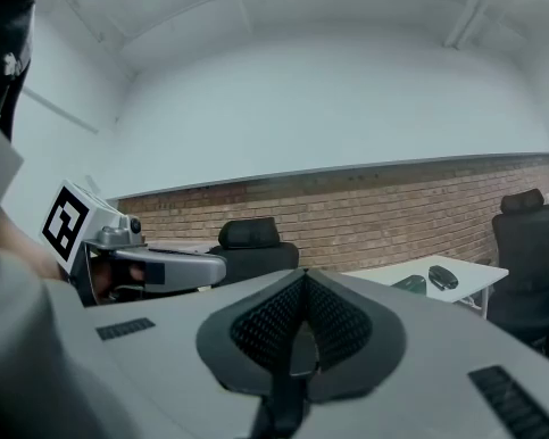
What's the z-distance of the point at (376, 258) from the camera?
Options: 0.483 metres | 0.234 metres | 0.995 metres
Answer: 0.995 metres
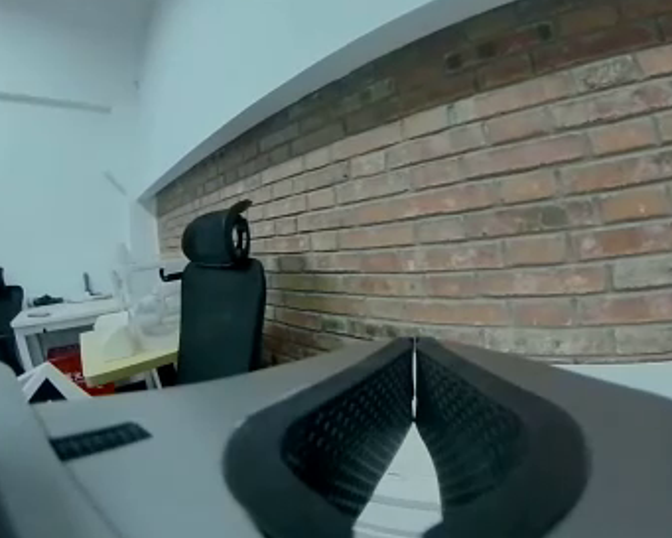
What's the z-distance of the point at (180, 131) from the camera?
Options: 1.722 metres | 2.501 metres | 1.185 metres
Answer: 1.185 metres
